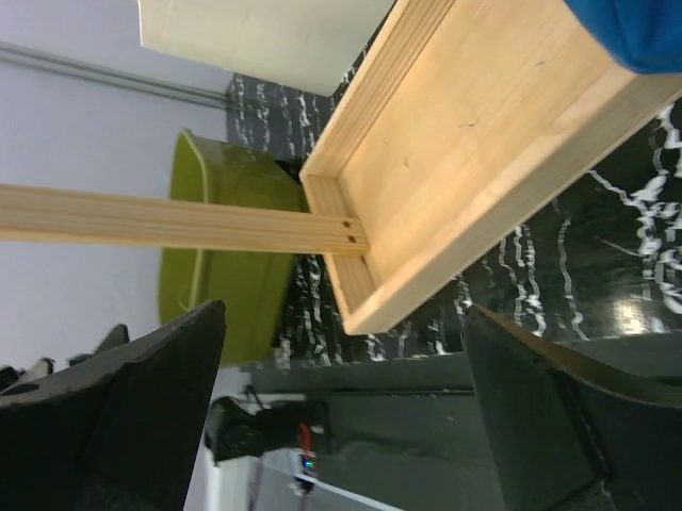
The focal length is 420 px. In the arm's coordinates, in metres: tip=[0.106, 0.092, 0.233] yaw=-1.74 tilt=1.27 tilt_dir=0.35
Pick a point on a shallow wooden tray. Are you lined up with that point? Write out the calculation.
Shallow wooden tray: at (480, 105)
Spot straight below the gripper: (638, 307)
Error right in the picture ~ -0.108 m
Error up in the picture ~ 0.178 m
Picture right, in the arm's axes = (cos(yaw), sin(yaw)) = (cos(-1.74), sin(-1.74)) = (-0.168, -0.986)
Picture up, in the arm's axes = (-sin(yaw), cos(yaw)) = (0.986, -0.168)
Move = error right * picture right + error up * picture up = -0.108 * (-0.168, -0.986) + 0.178 * (0.986, -0.168) = (0.194, 0.077) m
Target = tip + move = (0.106, 0.092) + (0.194, 0.077) = (0.300, 0.169) m
Length of the move = sqrt(0.194**2 + 0.077**2) = 0.209 m
Lined up (within 0.02 m)? 0.209 >= 0.02, so no
